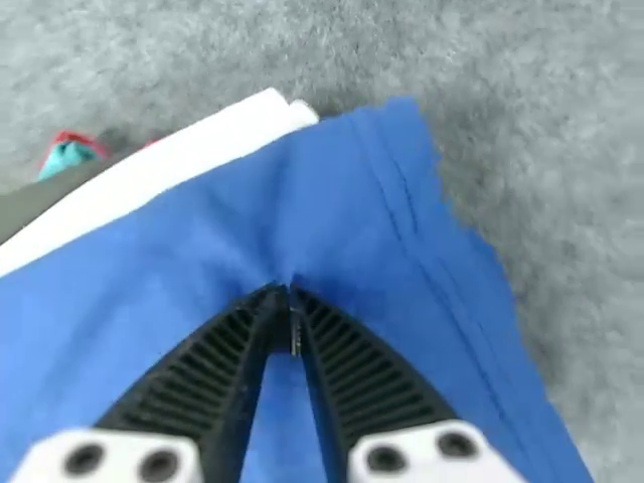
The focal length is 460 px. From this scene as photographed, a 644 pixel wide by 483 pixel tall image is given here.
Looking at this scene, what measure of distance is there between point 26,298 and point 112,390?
1.57 inches

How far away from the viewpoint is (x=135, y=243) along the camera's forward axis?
0.469 ft

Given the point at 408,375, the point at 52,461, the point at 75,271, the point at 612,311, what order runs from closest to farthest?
the point at 52,461, the point at 408,375, the point at 75,271, the point at 612,311

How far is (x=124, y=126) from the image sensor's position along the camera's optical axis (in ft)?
0.530

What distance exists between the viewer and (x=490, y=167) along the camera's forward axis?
163 mm

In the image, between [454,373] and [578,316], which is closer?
[454,373]

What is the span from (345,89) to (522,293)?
101 millimetres

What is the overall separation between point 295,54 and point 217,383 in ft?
0.363

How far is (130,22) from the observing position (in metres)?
0.154

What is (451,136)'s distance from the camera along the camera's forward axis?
0.160 m

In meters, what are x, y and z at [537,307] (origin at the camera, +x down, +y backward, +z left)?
(0.028, -0.176, -0.085)

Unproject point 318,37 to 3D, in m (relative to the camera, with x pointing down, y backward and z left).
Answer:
(-0.066, -0.153, -0.001)

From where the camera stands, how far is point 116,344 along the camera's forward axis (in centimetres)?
14.7

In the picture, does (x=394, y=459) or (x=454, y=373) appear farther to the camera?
(x=454, y=373)

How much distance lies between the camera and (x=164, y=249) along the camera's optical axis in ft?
0.468

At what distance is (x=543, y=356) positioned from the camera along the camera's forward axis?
0.181m

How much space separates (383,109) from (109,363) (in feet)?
0.396

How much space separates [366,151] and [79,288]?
10.1 cm

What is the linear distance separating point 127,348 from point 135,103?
8.3 centimetres

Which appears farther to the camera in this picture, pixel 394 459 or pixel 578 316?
pixel 578 316

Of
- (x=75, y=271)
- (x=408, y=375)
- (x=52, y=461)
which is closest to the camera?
(x=52, y=461)

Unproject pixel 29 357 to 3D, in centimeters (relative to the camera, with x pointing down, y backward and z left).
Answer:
(4.0, -14.7, 9.2)

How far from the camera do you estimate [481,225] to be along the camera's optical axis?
0.168 metres
